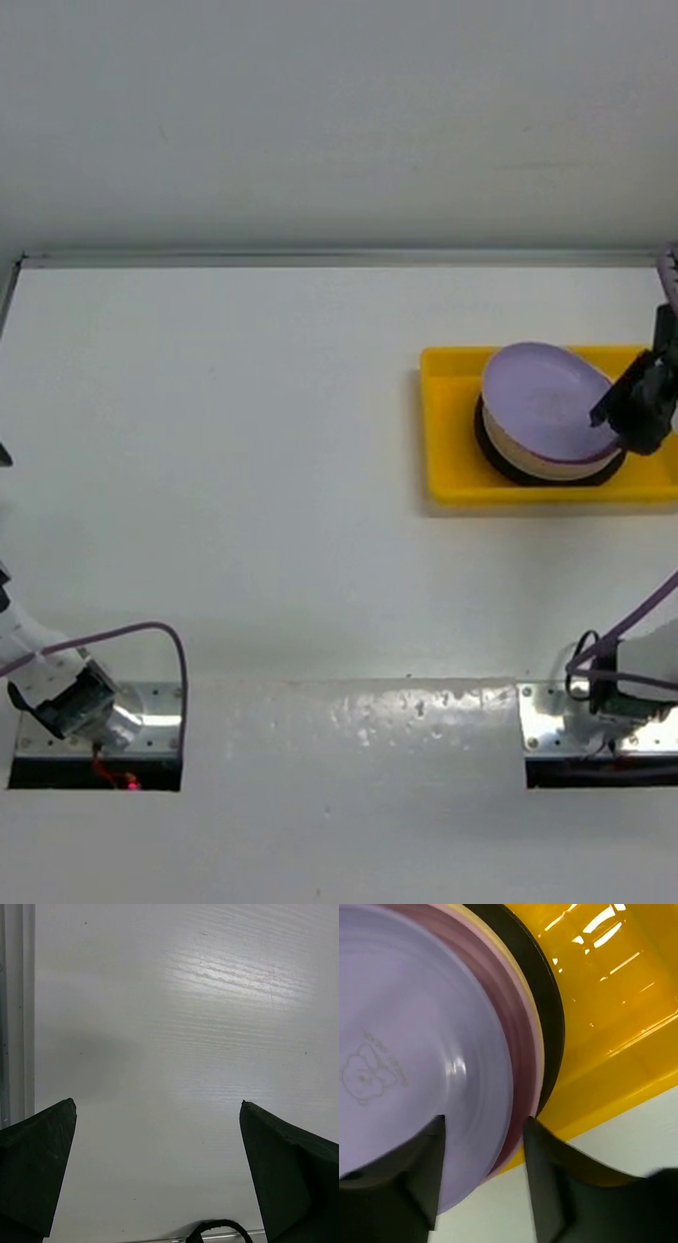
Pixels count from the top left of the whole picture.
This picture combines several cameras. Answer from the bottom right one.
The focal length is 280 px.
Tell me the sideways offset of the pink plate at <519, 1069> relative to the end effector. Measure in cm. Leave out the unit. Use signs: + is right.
1.9

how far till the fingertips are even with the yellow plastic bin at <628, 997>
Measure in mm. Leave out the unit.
100

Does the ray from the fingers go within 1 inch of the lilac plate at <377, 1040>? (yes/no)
No

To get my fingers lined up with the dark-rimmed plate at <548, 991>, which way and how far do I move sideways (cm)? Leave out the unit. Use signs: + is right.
4.2

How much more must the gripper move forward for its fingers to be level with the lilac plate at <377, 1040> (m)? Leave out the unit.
0.037

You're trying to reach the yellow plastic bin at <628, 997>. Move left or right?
right

